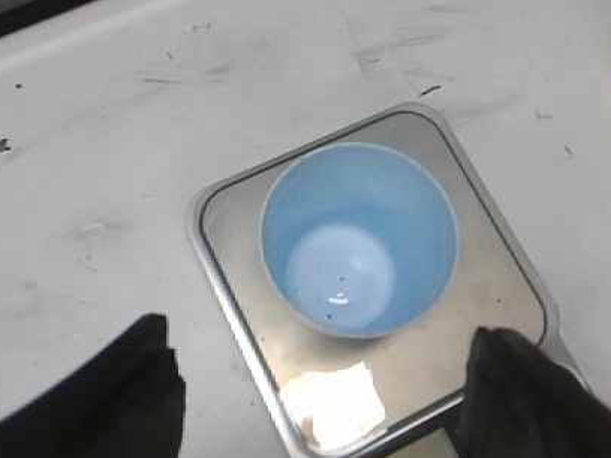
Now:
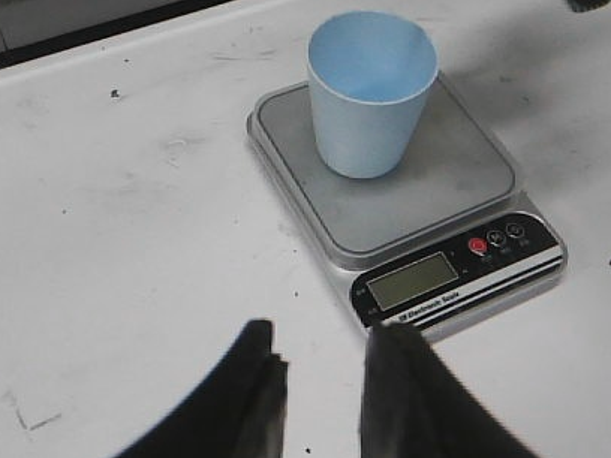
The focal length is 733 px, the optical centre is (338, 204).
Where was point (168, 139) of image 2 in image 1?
[81, 223]
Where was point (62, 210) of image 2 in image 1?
out of view
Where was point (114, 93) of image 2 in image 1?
[3, 145]
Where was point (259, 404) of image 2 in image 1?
on the gripper
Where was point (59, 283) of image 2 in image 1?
out of view
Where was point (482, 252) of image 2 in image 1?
hidden
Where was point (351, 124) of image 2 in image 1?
[325, 329]
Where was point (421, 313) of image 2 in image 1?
out of view
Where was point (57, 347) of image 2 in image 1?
out of view
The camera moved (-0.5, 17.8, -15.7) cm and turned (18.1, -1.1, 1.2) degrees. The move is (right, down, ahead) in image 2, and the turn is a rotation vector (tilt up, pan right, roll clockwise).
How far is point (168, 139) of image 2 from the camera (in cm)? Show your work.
Same point in image 1: (81, 223)
Lens distortion: small
With the camera's turn undone = (81, 223) rotated by (-18.1, 1.1, -1.2) degrees = (84, 470)
Shift in y = 470 - 139 = 331 px
Pixels from centre = 470 - 204 = 266 px
Depth = (focal length * move down - pixels from centre * move ahead) / shift = (733 * 17.8 - 266 * (-15.7)) / 331 = (13047.4 - (-4176.2)) / 331 = 17223.6 / 331 = 52.0 cm
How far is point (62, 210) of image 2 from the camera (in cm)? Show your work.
Same point in image 1: out of view, so can't triangulate
Depth ~ 48.1 cm
